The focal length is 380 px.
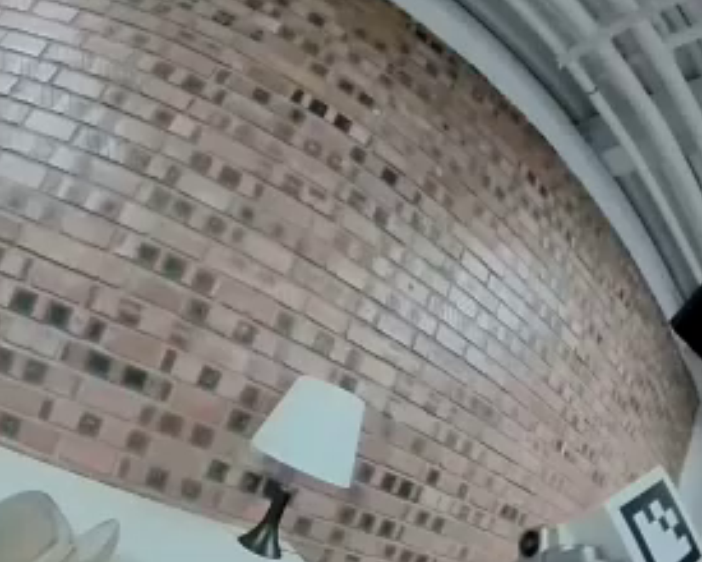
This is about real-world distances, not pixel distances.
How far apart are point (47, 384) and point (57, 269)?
0.232 m

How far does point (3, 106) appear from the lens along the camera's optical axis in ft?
2.133

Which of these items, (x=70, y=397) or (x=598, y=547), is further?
(x=70, y=397)

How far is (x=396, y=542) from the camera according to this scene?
89.2 centimetres

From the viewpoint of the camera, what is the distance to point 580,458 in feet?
4.526

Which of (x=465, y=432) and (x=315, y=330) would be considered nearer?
(x=315, y=330)

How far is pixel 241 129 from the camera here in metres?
0.905

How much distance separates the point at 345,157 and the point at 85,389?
81.8cm

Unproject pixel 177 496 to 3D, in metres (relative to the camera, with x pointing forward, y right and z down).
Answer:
(0.646, -0.350, 0.431)

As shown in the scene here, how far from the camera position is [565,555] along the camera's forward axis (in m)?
0.175

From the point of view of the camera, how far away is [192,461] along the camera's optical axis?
683 millimetres

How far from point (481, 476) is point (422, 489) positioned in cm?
23.7

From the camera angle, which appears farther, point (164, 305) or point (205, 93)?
point (205, 93)

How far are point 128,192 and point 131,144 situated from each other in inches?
4.51

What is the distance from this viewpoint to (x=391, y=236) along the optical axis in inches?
41.33

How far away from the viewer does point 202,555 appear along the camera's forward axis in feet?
1.568

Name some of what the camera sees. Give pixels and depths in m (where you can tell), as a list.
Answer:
- lamp (307, 443): 0.641 m
- glasses case (44, 547)

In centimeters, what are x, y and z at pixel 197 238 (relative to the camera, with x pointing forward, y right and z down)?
(79.7, -31.3, -10.2)
